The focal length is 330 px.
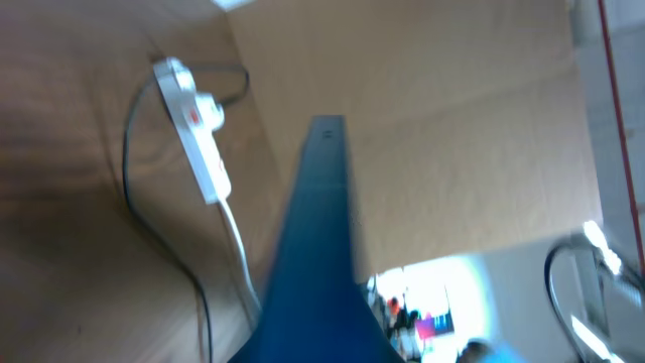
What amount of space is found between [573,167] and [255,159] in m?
0.78

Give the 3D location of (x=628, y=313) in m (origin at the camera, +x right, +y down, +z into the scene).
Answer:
(2.887, 1.248, 3.091)

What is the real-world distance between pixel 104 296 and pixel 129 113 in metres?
0.21

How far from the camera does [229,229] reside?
0.54 metres

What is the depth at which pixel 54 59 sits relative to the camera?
30.1cm

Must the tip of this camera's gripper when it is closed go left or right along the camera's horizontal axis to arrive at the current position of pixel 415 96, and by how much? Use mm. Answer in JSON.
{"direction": "right", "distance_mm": 229}

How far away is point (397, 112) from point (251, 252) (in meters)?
0.51

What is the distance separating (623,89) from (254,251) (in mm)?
3351

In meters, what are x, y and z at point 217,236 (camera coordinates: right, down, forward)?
(-0.164, 0.083, 0.497)

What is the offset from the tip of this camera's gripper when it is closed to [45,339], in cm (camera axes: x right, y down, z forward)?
(-19.6, 7.7, 13.3)

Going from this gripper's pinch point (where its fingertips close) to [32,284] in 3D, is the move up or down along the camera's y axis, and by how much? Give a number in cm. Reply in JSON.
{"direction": "down", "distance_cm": 3.9}

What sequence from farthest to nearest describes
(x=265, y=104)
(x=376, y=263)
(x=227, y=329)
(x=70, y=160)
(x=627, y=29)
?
(x=627, y=29) > (x=376, y=263) > (x=265, y=104) > (x=70, y=160) > (x=227, y=329)

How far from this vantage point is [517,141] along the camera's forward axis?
80.8cm

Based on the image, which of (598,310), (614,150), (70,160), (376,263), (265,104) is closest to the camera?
(70,160)

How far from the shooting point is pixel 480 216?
86.9 cm

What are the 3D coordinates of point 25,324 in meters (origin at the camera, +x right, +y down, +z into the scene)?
(-0.203, 0.096, 0.220)

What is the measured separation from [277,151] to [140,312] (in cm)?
63.8

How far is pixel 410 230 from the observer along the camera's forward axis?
911 mm

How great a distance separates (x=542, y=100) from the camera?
777 mm

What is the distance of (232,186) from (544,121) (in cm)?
74.2

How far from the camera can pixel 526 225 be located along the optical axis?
2.809 ft

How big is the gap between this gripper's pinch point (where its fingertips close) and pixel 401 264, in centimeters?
89.8

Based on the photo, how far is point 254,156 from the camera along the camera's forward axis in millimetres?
762

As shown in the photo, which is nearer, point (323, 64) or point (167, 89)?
point (167, 89)

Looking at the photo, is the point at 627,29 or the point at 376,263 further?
the point at 627,29

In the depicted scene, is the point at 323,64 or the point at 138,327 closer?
the point at 138,327

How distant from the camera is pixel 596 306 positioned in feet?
10.70
